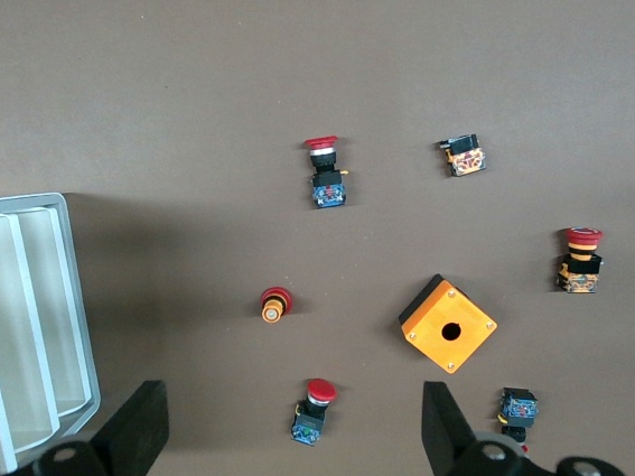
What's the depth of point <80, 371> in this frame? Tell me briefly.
The camera's distance to point <80, 371> comes out to 54.4 centimetres.
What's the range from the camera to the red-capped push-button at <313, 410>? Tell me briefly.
The depth of the red-capped push-button at <313, 410> is 54.0 centimetres.
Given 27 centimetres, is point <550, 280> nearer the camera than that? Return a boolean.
False
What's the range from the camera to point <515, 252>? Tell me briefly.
Point <515, 252> sits 51.7 centimetres from the camera.
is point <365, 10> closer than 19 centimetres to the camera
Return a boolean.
False
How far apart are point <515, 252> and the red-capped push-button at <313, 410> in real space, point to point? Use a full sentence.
Point <515, 252> and the red-capped push-button at <313, 410> sit about 31.7 centimetres from each other.
